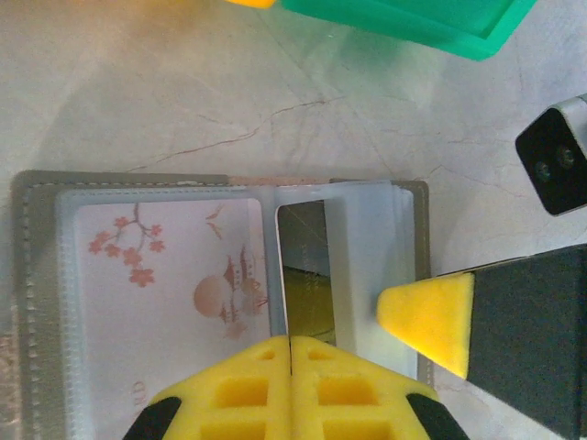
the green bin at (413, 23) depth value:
13.5cm.
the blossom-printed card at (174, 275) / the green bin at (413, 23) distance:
12.6cm.
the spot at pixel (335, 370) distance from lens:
7.1cm.
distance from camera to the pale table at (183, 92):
11.9cm.
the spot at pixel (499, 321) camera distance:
11.4cm.
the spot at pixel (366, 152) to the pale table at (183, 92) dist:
8.4cm.
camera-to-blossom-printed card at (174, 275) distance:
11.4cm.
